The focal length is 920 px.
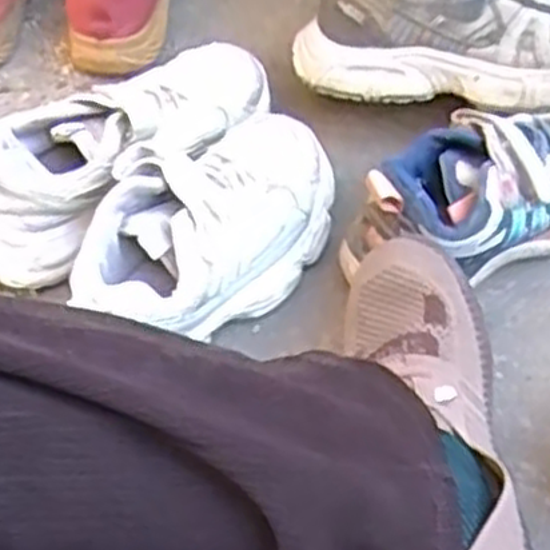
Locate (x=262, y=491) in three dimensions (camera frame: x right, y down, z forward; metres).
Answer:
(-0.005, 0.090, 0.375)

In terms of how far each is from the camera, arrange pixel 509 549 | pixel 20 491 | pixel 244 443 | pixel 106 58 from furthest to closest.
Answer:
1. pixel 106 58
2. pixel 509 549
3. pixel 244 443
4. pixel 20 491

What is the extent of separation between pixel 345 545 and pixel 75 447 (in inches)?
5.06

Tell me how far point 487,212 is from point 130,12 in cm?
32.1

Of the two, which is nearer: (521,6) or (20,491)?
(20,491)

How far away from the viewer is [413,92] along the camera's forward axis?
2.106ft

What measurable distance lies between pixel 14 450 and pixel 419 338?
24.1 cm

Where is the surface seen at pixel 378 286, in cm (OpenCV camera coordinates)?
(6.0, 0.7, 53.4)

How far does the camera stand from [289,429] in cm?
39.5

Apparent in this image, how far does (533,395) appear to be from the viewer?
22.33 inches

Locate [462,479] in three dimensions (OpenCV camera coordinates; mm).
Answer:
(92, 100, 442)

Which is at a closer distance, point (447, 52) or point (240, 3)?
point (447, 52)

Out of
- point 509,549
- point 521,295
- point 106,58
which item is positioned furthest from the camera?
point 106,58

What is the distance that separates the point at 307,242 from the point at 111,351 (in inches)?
9.73

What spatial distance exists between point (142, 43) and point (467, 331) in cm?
36.6

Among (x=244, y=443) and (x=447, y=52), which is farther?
(x=447, y=52)

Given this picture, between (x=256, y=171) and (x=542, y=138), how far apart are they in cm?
18.4

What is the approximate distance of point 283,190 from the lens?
2.003ft

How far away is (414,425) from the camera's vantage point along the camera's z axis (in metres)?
0.440

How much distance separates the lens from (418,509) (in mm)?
415

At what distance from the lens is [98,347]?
39.8 cm

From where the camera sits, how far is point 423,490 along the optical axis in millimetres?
419

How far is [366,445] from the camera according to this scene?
412 mm
